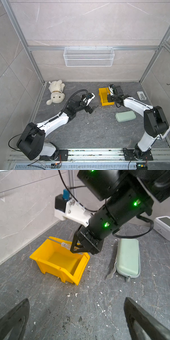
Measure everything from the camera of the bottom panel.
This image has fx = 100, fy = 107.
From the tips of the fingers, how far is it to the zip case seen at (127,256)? Around 327 millimeters to the zip case seen at (127,256).
